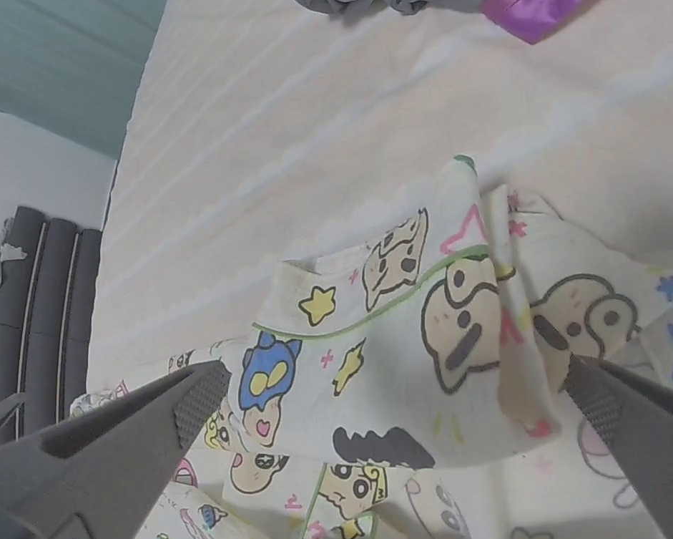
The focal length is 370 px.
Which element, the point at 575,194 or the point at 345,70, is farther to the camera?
the point at 345,70

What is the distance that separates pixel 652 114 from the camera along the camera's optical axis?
0.108 meters

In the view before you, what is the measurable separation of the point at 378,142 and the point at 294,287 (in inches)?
3.75

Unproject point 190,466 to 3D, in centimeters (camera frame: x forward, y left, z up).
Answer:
(26.6, 11.0, -15.0)

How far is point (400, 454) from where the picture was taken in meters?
0.119

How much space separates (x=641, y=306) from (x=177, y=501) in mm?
293

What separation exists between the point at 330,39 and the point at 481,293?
0.249 meters

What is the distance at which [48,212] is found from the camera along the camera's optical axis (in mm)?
1703

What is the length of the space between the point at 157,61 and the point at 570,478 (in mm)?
895

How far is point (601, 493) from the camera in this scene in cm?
10.5

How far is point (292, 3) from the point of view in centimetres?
32.2

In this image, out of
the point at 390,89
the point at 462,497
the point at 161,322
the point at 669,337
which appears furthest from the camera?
the point at 161,322

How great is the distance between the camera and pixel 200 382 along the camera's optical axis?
9.0cm

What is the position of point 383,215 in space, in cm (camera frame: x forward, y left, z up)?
(19.2, -2.5, 2.8)

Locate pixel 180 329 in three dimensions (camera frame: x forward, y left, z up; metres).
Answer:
(0.319, 0.135, -0.055)

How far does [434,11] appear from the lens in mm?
191

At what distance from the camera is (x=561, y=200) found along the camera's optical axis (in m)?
0.133

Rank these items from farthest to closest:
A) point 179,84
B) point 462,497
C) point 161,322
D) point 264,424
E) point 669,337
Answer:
point 179,84 > point 161,322 > point 264,424 > point 462,497 > point 669,337

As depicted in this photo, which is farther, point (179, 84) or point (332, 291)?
point (179, 84)

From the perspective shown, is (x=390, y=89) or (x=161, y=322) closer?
(x=390, y=89)

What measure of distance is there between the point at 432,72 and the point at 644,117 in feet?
0.385

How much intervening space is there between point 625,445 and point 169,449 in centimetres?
9.8

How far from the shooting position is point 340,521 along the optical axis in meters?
0.167
